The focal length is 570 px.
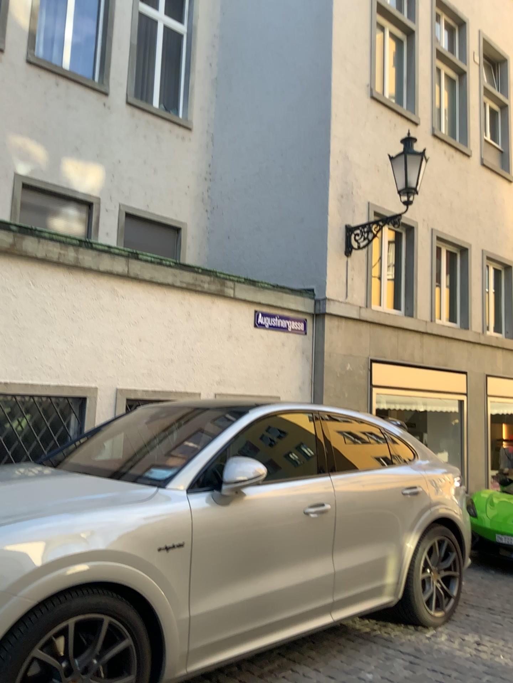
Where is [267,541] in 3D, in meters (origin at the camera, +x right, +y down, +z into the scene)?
(0.07, 1.15, 3.15)

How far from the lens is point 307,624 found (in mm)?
3299

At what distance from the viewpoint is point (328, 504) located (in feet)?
11.6

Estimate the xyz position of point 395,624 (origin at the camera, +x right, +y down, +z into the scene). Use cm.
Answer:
(103, 213, 417)

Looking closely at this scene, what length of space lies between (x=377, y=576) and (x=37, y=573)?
7.77 ft

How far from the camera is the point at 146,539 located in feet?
8.65

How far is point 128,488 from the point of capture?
2912mm

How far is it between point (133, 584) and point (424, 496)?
2.48 m

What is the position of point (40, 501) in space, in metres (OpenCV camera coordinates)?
(-1.00, 0.78, 2.65)

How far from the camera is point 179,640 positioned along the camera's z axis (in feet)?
8.84

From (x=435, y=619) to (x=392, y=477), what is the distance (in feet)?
3.73

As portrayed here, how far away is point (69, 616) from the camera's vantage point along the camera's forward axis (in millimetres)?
2330

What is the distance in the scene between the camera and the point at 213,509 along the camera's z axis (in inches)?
116

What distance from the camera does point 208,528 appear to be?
2.88 m

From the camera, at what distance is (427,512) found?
14.0ft
